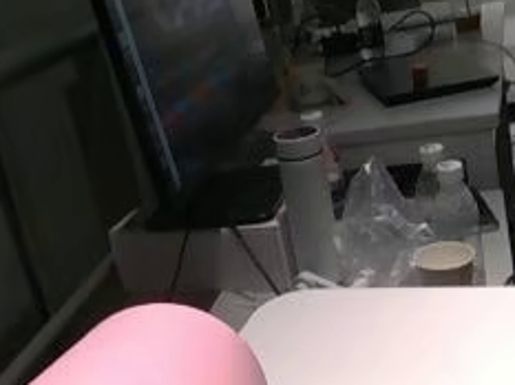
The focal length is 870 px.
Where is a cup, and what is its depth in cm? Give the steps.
Pixel: (443, 262)
Endpoints: (412, 264), (474, 264)
Size in the image = 474 − 412 = 62 px
True size ≈ 7.2 cm
Distance = focal length × true size ÷ size in the image = 870 × 7.2 ÷ 62 = 101.0 cm
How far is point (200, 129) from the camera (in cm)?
112.4
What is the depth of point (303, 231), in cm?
114.0
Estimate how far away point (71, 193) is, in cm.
156.9
